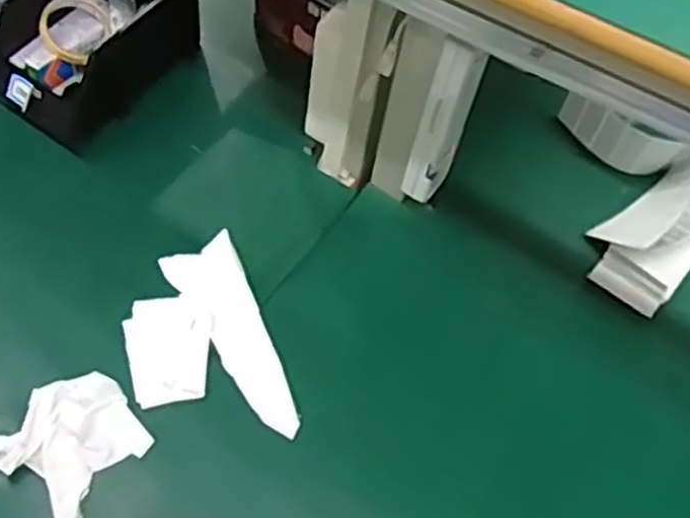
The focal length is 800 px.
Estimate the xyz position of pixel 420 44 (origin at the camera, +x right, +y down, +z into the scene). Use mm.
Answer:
(67, -194, 725)

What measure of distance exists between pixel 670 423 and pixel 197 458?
0.430 metres

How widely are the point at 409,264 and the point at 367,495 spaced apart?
0.238 meters

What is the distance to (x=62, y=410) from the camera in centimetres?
73.1

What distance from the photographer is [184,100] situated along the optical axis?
97.7 centimetres

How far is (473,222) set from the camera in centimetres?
91.3

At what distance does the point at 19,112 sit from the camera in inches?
35.16

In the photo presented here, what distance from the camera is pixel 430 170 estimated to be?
83.3cm

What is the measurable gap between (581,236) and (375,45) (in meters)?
0.351

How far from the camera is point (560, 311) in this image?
0.854 meters

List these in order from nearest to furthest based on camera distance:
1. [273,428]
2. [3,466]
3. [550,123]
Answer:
[3,466], [273,428], [550,123]

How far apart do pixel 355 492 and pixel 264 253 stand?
0.255 meters

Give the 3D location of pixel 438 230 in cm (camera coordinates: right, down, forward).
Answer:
(9.8, -3.2, 89.7)

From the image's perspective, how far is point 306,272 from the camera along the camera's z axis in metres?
0.859

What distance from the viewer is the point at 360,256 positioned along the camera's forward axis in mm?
873

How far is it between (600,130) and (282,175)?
367mm

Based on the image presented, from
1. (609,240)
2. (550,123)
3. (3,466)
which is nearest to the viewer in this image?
(3,466)

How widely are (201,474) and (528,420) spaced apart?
309 mm

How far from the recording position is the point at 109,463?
28.68 inches

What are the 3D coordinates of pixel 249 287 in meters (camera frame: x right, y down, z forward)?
(-0.101, 0.029, 0.838)

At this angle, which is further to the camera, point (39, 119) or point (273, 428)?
point (39, 119)

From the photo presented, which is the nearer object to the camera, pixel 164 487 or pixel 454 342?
pixel 164 487

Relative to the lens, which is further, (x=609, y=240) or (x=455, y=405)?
(x=609, y=240)
